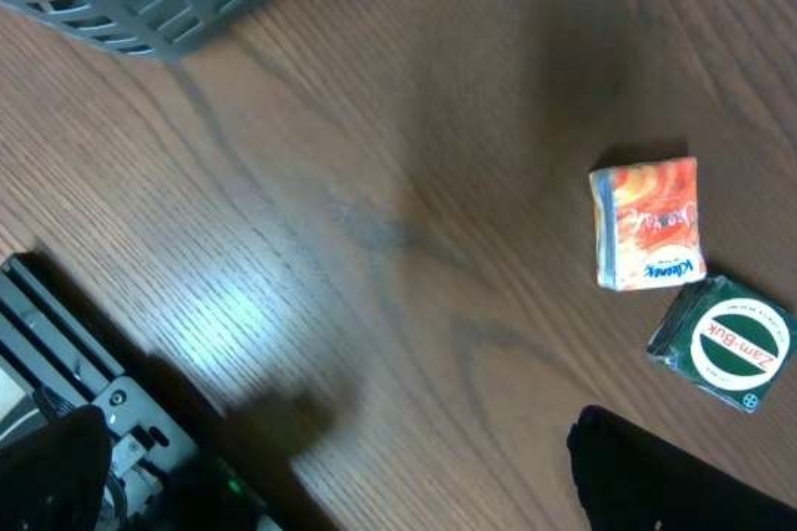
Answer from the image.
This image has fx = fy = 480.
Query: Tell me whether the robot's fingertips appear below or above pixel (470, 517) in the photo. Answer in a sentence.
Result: In the photo, the robot's fingertips are above pixel (470, 517).
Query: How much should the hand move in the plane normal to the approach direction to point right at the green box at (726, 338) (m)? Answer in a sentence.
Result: It's 0.233 m right and 0.090 m down in the gripper's frame.
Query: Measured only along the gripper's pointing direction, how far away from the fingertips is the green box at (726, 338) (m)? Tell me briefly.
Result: Around 0.165 m to go.
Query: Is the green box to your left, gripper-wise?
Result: No
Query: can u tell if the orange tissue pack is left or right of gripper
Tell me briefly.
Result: Right, I think.
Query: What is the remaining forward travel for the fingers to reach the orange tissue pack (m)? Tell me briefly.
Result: Something like 0.192 m.
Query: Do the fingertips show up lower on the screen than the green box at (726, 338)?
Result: Yes.
